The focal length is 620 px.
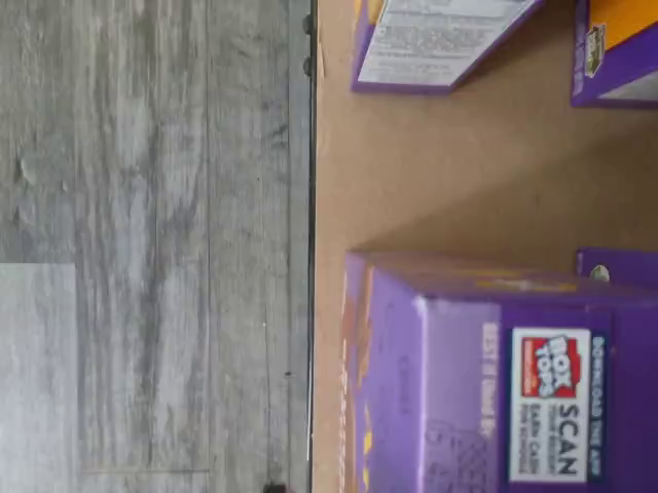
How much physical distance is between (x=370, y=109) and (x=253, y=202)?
0.335 ft

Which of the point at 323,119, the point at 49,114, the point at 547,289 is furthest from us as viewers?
the point at 49,114

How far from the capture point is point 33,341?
363mm

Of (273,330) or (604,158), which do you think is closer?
(604,158)

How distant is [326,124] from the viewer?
11.75 inches

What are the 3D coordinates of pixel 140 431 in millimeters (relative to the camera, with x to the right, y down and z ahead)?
(-117, 103, 369)

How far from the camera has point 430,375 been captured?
102mm

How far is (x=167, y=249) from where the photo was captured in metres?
0.36

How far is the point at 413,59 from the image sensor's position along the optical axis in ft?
0.77

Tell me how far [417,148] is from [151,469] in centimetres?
24.3

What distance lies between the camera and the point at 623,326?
102 mm

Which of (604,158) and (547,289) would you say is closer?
(547,289)

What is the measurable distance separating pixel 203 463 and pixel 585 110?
287mm

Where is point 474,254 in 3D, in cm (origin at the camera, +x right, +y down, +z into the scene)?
(6.7, -0.2, 30.4)

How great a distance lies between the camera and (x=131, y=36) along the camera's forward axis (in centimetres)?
35.6

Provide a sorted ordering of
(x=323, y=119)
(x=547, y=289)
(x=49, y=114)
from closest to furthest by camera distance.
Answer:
(x=547, y=289), (x=323, y=119), (x=49, y=114)

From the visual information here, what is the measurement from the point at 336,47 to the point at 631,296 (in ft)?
0.73

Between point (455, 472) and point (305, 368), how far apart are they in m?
0.28

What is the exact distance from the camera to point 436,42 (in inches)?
8.35

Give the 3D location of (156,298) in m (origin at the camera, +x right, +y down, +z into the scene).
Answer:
(-0.107, 0.024, 0.365)

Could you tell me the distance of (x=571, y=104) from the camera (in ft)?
0.98

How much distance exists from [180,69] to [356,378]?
24.2 centimetres

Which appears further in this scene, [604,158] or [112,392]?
[112,392]
